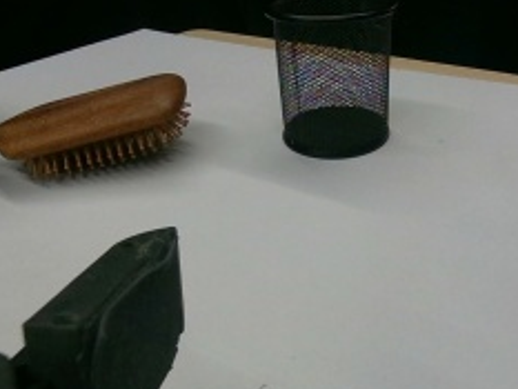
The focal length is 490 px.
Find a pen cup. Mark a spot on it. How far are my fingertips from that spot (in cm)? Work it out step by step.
Where the fingertips would meet: pixel (362, 252), depth ≈ 11.2 cm
Pen cup: pixel (336, 72), depth ≈ 31.2 cm
Forward = object depth - fingertip depth = 31.2 - 11.2 = 20.0 cm
Right of the fingertips ≈ 0.0 cm
Down from the fingertips ≈ -10.4 cm
Total distance = sqrt(forward^2 + right^2 + down^2) = sqrt(20.0^2 + 0.0^2 + (-10.4)^2) = 22.5 cm
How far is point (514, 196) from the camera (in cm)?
30.0
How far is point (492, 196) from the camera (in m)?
0.30
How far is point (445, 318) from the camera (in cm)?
22.1
